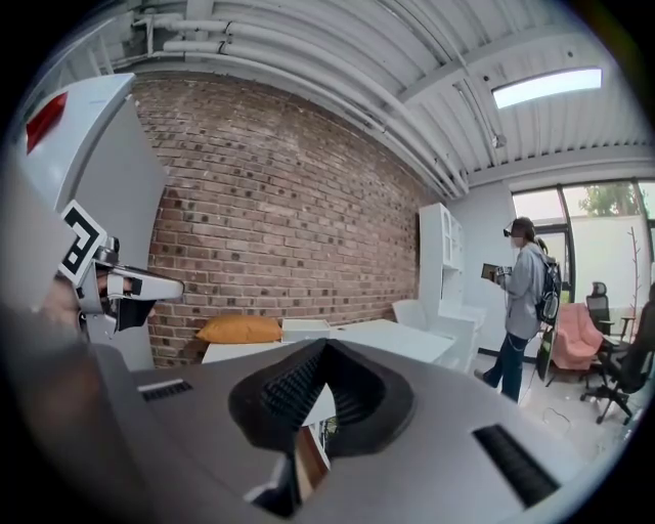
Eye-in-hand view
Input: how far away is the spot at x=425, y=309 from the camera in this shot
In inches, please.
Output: About 56.0 inches.
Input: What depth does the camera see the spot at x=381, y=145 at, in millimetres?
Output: About 1383 millimetres.
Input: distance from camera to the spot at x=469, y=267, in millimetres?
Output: About 1954 millimetres.
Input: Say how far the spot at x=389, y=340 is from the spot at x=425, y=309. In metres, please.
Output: About 0.895 metres.
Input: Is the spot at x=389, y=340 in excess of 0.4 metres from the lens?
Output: Yes.
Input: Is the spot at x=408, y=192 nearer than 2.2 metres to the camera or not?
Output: Yes.
